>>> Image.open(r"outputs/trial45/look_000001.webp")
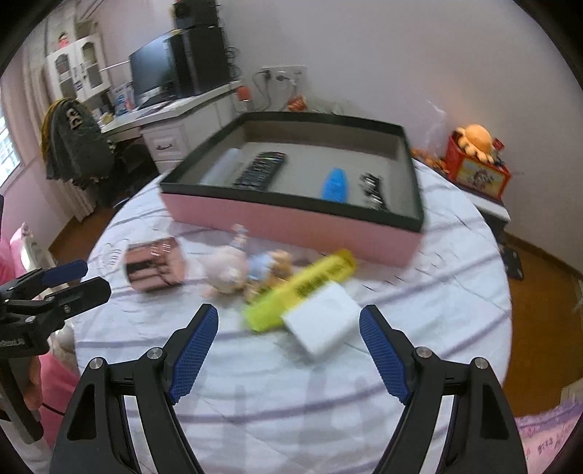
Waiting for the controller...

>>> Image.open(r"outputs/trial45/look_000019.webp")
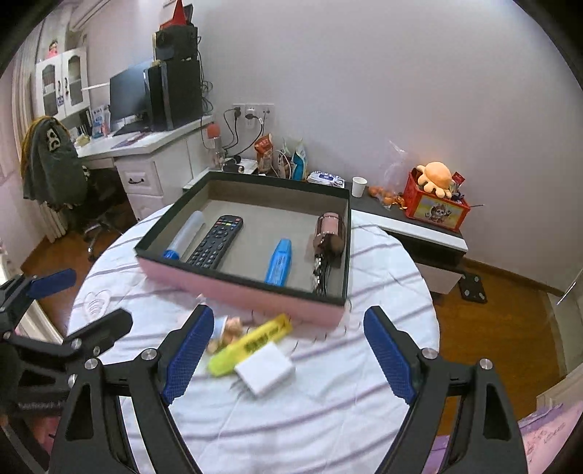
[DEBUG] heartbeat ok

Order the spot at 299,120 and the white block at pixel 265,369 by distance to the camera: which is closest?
white block at pixel 265,369
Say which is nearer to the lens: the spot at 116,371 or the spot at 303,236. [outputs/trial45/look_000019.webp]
spot at 116,371
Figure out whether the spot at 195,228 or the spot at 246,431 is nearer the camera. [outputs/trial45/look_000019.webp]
spot at 246,431
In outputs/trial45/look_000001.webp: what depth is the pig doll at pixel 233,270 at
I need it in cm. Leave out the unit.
17.0
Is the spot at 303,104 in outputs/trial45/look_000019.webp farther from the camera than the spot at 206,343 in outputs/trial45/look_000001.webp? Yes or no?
yes
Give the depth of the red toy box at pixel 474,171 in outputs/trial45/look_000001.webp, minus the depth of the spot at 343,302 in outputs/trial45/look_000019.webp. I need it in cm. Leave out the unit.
46.8
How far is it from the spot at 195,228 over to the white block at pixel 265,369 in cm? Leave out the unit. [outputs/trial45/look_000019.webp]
24.8
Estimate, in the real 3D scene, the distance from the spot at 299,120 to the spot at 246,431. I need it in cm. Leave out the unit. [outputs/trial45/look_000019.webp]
120.9
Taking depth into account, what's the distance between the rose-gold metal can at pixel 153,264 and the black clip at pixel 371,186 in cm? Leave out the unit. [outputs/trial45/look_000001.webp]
24.7
